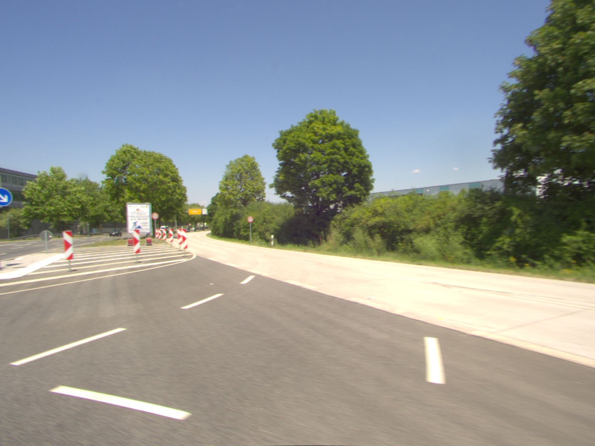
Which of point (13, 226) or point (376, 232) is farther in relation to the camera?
point (13, 226)

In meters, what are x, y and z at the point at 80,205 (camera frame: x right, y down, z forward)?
(-44.33, -3.38, 76.23)

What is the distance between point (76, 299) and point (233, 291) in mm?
3369

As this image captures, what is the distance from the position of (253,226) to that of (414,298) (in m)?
39.7

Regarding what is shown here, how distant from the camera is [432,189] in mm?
61473

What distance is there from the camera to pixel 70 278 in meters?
11.7

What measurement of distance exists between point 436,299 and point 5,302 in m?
9.26

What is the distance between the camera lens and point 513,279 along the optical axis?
36.1 ft

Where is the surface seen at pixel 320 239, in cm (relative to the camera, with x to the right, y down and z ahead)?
(186, 130, 2939)

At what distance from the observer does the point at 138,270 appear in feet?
43.8

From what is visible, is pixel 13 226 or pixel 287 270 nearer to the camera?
pixel 287 270

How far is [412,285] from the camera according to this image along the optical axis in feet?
31.9

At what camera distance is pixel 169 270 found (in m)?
13.3

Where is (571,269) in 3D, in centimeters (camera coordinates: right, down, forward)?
(998, 162, 1298)

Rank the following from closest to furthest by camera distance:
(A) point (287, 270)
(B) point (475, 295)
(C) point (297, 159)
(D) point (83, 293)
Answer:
(B) point (475, 295)
(D) point (83, 293)
(A) point (287, 270)
(C) point (297, 159)

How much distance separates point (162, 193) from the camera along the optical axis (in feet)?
177

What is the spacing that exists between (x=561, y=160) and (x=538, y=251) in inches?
132

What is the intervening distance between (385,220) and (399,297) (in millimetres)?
13706

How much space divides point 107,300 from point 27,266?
28.4 feet

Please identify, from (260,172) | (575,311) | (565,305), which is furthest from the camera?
(260,172)

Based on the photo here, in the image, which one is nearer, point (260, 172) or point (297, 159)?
point (297, 159)

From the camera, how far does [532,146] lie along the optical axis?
13.8 meters

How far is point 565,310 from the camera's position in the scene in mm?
6693
